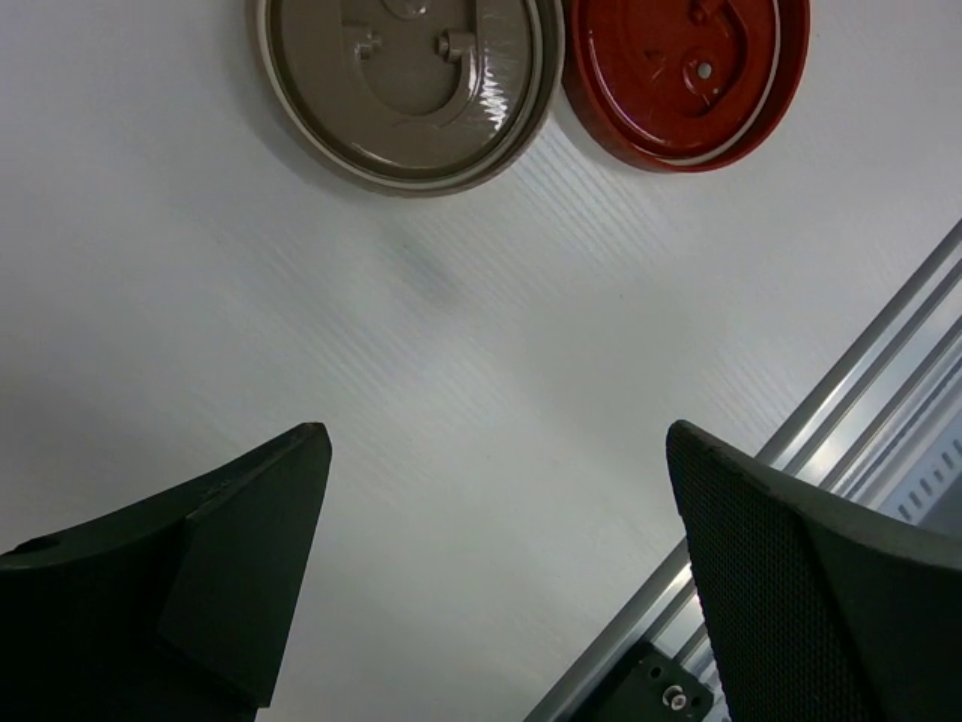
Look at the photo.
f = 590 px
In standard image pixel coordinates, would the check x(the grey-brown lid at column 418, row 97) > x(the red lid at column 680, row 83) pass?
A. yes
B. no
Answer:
B. no
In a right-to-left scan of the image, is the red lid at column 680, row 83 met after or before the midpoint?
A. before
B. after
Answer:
A. before
